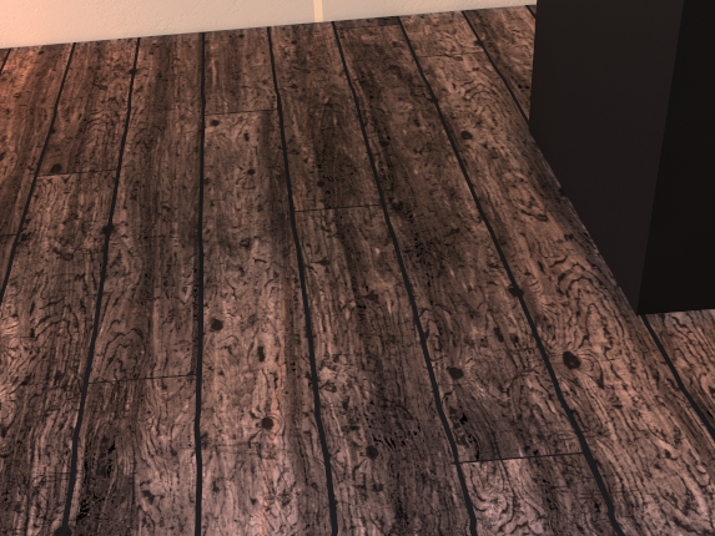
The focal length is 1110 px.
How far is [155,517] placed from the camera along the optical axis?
1747 millimetres

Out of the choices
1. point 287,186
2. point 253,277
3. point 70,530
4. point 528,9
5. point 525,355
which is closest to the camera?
point 70,530

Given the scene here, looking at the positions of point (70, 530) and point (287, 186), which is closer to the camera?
point (70, 530)

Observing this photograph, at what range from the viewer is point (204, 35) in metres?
3.58

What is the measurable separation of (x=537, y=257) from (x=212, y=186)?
82cm

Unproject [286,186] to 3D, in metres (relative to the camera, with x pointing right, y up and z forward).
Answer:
(-0.17, 0.20, 2.67)

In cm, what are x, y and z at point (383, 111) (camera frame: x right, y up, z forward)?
(7, 43, 302)

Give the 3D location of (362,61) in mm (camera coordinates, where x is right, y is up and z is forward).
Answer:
(14, 621, 3332)

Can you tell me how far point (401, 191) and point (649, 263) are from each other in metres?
0.71

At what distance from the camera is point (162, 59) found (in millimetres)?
3420

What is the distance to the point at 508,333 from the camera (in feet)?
7.00

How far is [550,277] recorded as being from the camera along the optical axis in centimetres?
229

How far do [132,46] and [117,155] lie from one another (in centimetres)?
80

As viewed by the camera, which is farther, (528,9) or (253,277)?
(528,9)

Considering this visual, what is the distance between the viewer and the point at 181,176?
2.73 m

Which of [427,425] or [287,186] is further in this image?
[287,186]

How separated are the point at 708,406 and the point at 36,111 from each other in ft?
6.67

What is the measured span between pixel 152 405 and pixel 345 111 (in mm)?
1293

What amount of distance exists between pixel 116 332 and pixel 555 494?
0.91 meters

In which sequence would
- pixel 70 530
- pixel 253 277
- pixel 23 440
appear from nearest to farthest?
pixel 70 530 < pixel 23 440 < pixel 253 277

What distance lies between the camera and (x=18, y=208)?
8.59 feet

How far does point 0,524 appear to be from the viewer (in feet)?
5.71

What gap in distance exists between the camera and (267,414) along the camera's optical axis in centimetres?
195
